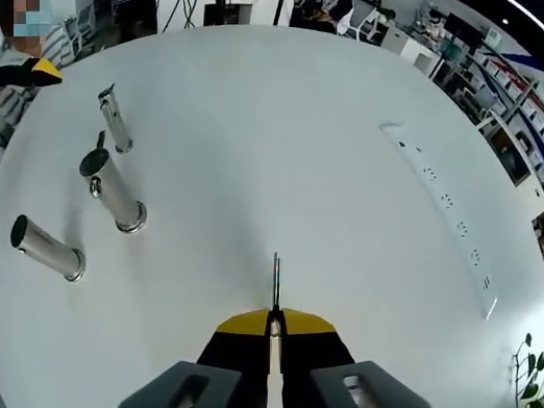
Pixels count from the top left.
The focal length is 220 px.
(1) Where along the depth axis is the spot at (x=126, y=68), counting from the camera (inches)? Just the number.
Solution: 10.0
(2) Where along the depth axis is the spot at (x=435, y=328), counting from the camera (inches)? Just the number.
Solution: 5.3
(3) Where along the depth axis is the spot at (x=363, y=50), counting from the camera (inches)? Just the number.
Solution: 19.4
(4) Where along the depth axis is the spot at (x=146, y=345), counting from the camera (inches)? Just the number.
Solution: 3.9
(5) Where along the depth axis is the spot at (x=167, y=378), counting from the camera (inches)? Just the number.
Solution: 1.8
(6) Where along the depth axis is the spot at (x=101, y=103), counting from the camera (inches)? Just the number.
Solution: 4.7
